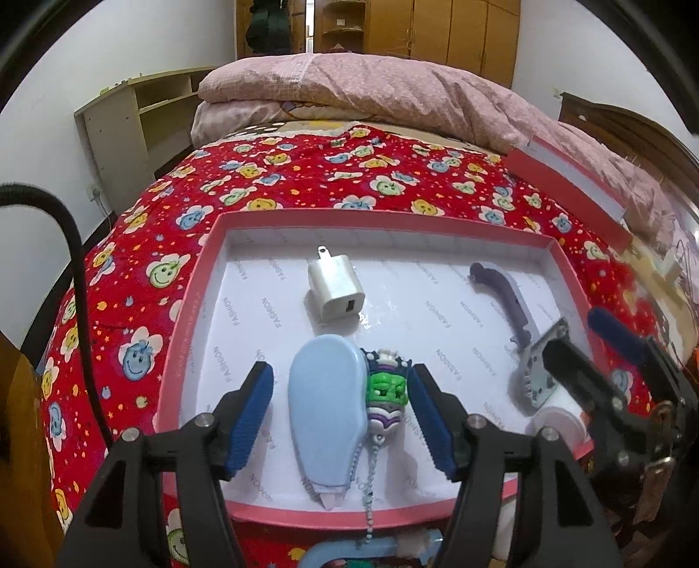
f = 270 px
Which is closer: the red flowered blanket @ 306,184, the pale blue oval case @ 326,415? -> pale blue oval case
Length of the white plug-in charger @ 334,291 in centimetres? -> 4.8
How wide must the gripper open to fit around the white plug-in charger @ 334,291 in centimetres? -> 2.7
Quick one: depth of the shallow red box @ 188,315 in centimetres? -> 13.1
